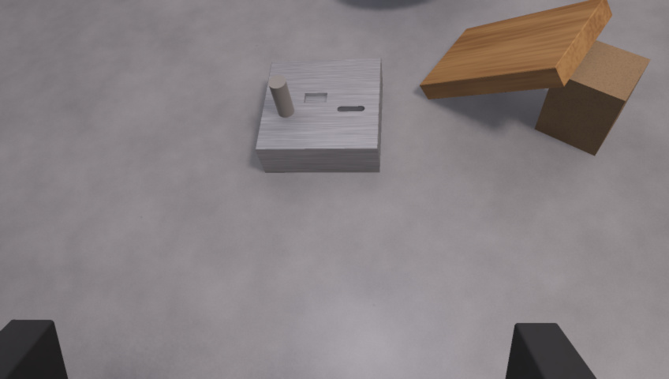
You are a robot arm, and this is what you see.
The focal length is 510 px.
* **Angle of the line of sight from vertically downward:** 32 degrees
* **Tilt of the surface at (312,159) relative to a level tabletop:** 90 degrees
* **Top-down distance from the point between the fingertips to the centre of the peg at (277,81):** 8.7 in
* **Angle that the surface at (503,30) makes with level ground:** 36 degrees
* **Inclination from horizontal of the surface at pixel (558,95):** 90 degrees
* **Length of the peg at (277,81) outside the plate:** 1.2 in
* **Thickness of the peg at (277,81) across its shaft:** 0.5 in
